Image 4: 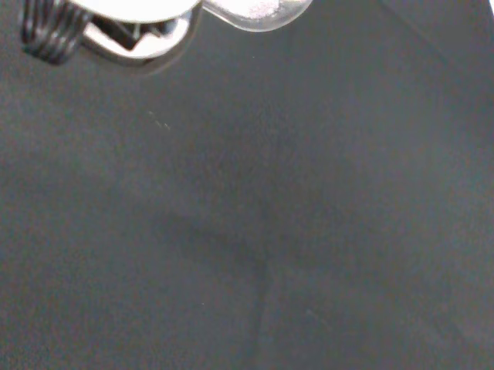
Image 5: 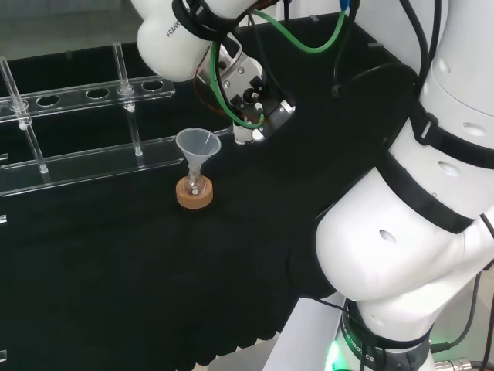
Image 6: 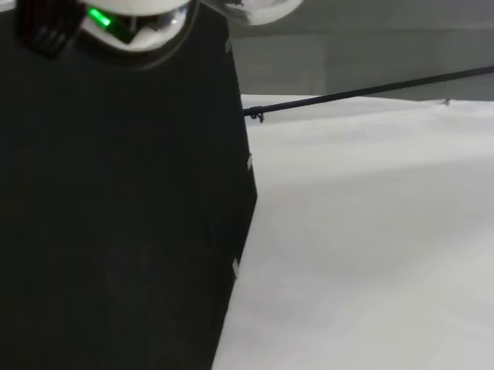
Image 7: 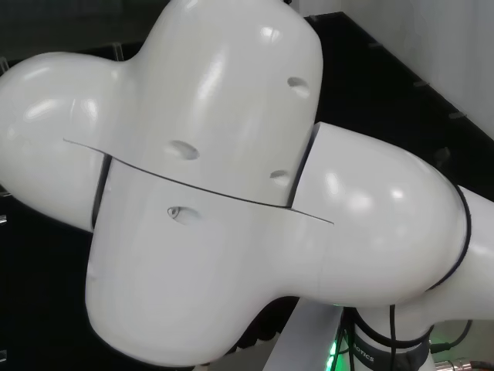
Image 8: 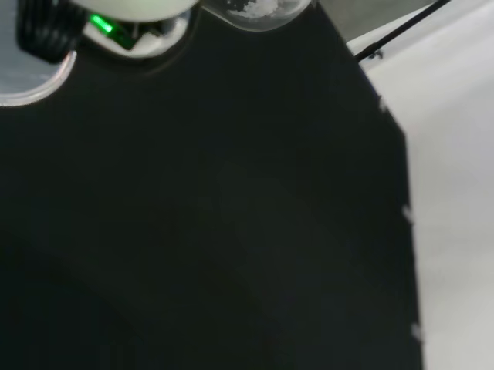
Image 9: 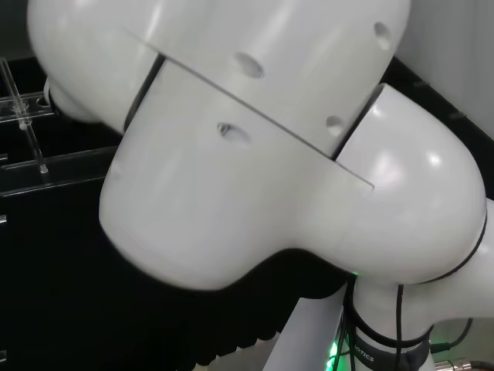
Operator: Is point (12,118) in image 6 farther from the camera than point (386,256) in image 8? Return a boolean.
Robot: false
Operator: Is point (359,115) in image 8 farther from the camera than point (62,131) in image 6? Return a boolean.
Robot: true
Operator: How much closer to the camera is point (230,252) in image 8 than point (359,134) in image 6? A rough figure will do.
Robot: 82 centimetres
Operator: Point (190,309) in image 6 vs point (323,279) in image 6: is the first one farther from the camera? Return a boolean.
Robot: false
